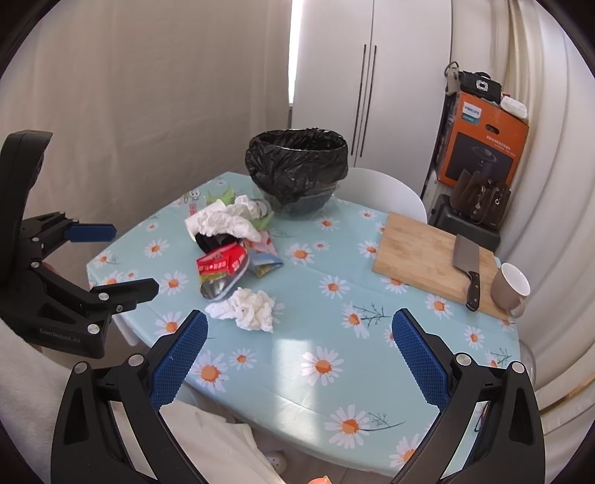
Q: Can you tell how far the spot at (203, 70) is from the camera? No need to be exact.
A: 69 cm
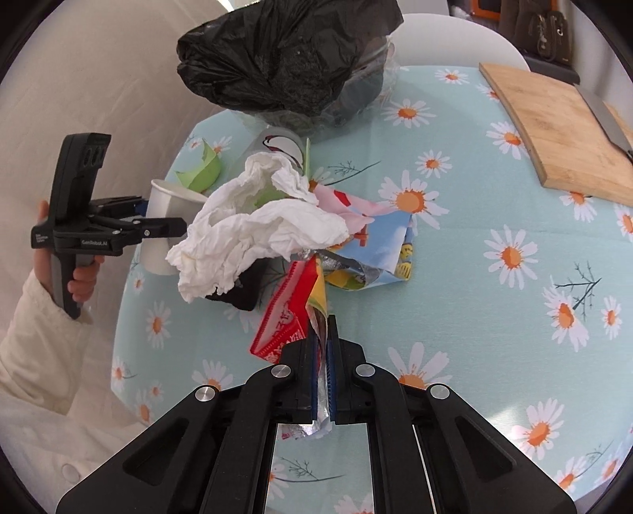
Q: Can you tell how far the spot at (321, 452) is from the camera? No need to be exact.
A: 15 cm
